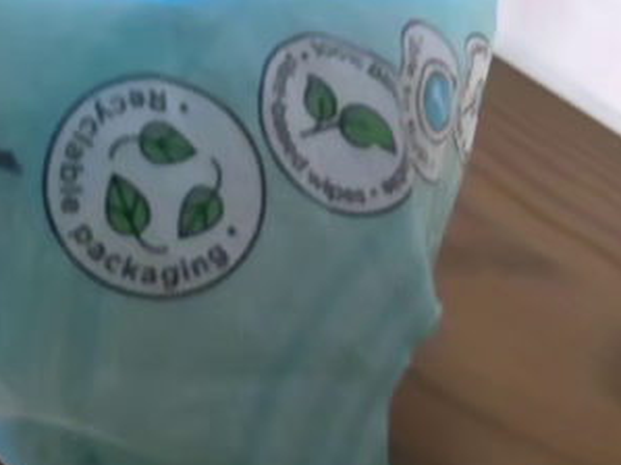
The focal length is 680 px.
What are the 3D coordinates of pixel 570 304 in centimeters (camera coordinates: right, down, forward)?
(8.9, 2.5, 24.7)

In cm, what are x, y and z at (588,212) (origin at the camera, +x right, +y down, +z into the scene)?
(10.1, -0.7, 26.3)

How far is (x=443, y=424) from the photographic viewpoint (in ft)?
0.668

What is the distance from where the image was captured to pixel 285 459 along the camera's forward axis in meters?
0.071

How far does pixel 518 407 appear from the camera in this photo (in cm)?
22.4

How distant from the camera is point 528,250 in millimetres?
240

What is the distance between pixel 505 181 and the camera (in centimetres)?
24.0

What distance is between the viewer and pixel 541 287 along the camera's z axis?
0.240 metres

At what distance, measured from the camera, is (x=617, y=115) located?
27.4 cm

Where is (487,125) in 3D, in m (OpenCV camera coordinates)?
(0.059, -0.036, 0.240)

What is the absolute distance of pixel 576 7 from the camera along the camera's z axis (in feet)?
0.821

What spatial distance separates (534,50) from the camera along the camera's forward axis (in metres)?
0.251
